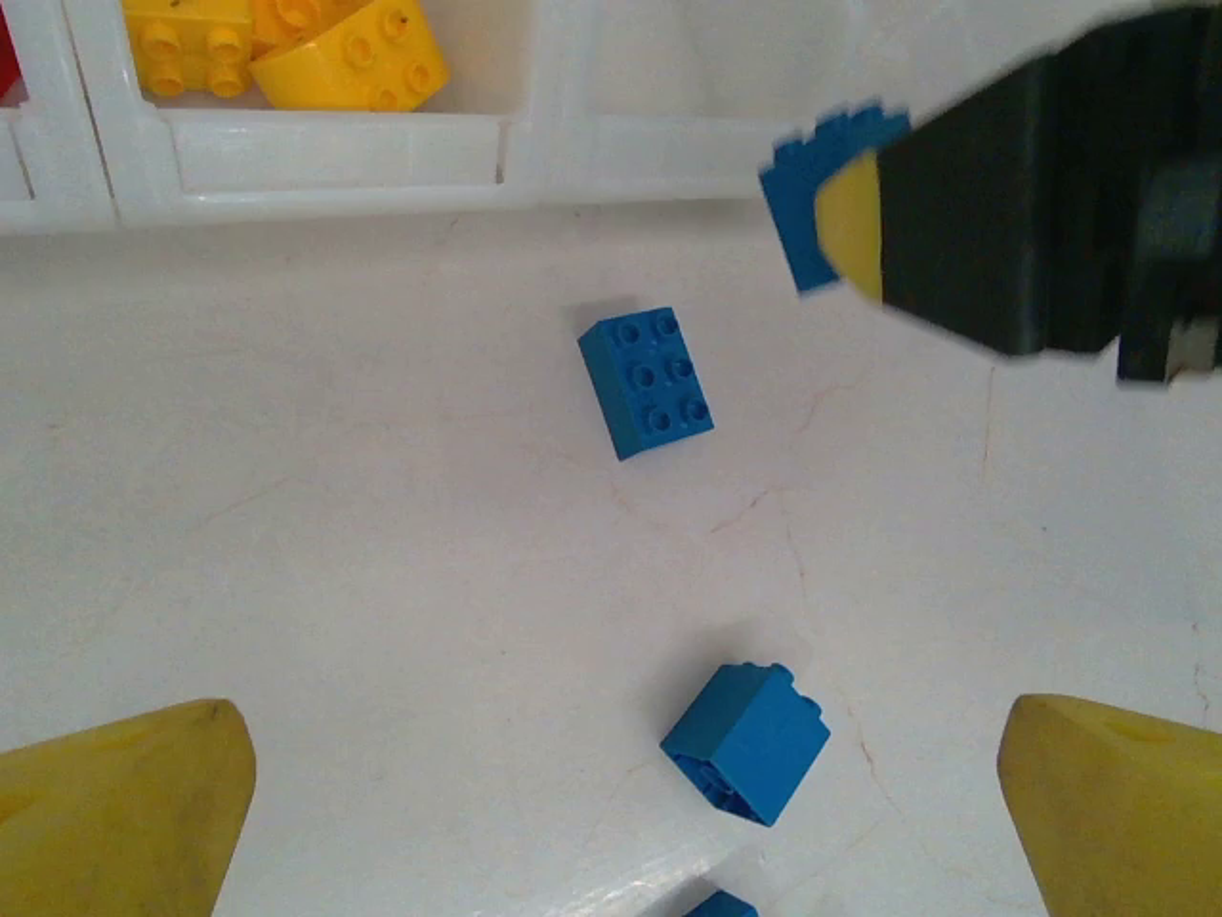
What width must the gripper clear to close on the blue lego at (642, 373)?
Approximately 3.6 cm.

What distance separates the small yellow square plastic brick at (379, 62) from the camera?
Approximately 23.0 cm.

